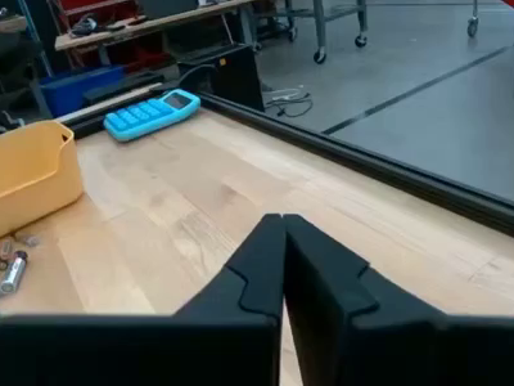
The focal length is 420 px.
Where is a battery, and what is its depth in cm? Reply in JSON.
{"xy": [14, 274], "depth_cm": 39.7}
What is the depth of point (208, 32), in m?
3.394
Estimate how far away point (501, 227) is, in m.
0.332
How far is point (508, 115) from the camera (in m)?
2.391
